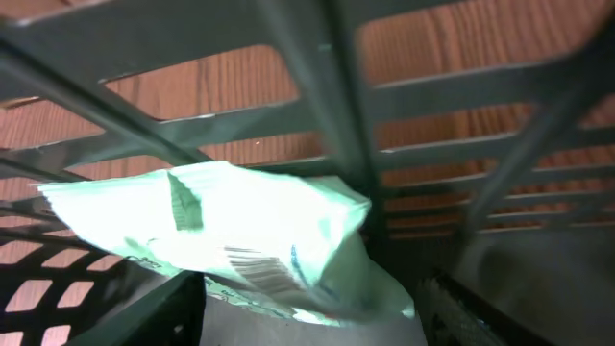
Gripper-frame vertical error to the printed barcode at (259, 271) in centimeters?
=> up: 2.5 cm
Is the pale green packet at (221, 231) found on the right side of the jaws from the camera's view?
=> nope
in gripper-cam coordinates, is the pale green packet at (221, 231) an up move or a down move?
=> up
